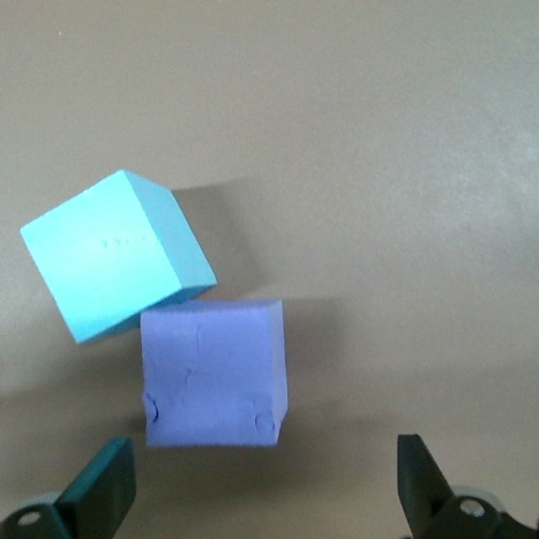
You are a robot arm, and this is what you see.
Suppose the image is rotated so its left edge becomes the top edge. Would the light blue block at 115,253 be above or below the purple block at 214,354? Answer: above
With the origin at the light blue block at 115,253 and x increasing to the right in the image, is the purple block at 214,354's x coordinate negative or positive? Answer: positive
